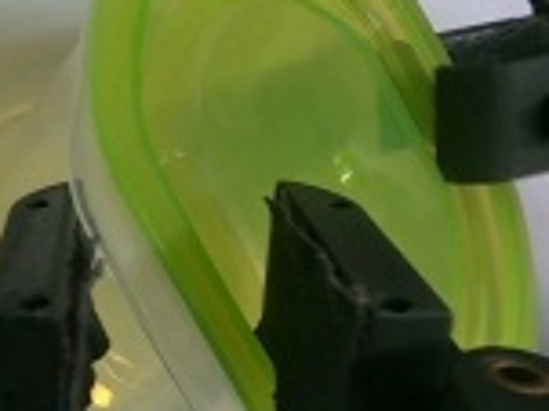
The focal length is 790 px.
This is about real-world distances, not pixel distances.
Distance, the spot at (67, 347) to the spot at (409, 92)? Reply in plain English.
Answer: Straight line: 10.9 centimetres.
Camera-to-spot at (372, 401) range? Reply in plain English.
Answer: Roughly 7.9 centimetres from the viewpoint.
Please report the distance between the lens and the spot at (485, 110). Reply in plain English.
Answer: Approximately 16.3 centimetres.
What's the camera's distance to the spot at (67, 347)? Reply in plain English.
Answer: About 7.6 centimetres.
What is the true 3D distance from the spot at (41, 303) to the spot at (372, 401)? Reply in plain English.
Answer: Estimated: 3.3 centimetres.
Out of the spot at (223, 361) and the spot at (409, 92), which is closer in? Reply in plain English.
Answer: The nearer one is the spot at (223, 361).
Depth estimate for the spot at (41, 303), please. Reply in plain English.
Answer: The spot at (41, 303) sits about 7.5 centimetres away.
